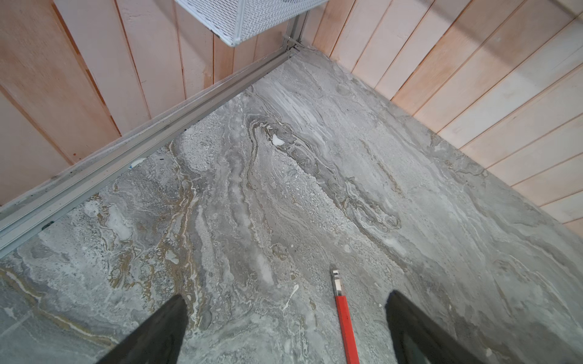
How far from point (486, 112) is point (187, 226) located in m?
0.613

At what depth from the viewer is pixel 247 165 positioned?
0.288 meters

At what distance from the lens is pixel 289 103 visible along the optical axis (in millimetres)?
376

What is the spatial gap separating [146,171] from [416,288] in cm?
37.3

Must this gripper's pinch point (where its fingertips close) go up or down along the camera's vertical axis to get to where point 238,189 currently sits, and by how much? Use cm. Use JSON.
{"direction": "up", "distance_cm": 4.9}

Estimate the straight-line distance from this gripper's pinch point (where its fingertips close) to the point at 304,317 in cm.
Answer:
15.1

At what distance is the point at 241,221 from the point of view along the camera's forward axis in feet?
0.817

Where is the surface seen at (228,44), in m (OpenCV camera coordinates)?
(-0.049, -0.114, 0.174)

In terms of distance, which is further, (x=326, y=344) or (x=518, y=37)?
(x=518, y=37)

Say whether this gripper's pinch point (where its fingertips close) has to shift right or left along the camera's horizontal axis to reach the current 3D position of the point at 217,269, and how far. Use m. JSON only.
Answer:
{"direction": "left", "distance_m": 0.072}

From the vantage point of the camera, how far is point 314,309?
0.227m

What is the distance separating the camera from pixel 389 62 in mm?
473

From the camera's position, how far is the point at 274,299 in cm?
22.0

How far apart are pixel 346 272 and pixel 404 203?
0.544 feet

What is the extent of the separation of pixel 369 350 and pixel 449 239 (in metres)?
0.224

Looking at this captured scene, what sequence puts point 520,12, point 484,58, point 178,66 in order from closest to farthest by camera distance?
point 178,66 → point 520,12 → point 484,58

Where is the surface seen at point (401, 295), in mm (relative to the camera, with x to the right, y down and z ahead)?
(49, 43, 87)

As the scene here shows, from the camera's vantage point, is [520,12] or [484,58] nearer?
[520,12]

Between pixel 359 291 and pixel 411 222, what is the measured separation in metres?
0.152

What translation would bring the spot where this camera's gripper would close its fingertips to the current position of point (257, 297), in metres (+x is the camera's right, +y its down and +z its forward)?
(-0.029, 0.058, 0.122)

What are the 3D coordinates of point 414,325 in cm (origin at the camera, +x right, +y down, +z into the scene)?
(4.6, 4.6, 7.3)

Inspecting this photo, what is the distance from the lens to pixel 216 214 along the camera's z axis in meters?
0.244

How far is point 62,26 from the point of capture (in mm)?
187

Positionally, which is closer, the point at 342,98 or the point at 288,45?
the point at 342,98

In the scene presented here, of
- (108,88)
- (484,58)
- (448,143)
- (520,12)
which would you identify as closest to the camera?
(108,88)

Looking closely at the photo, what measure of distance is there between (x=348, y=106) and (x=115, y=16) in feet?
1.227

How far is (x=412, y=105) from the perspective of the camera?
50.1 centimetres
